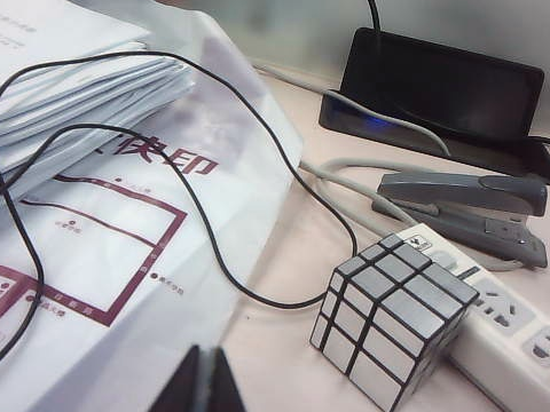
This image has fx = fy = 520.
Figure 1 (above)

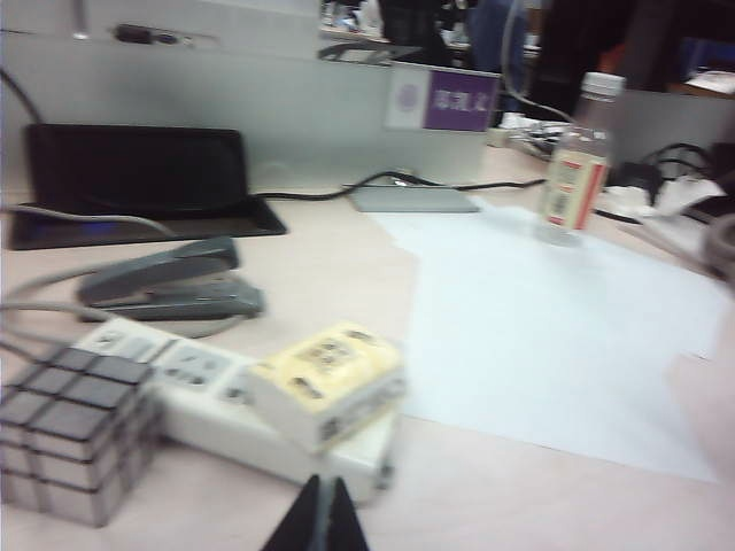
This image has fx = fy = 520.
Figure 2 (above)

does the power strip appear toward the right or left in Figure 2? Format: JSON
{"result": "left"}

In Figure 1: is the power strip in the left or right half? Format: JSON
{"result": "right"}

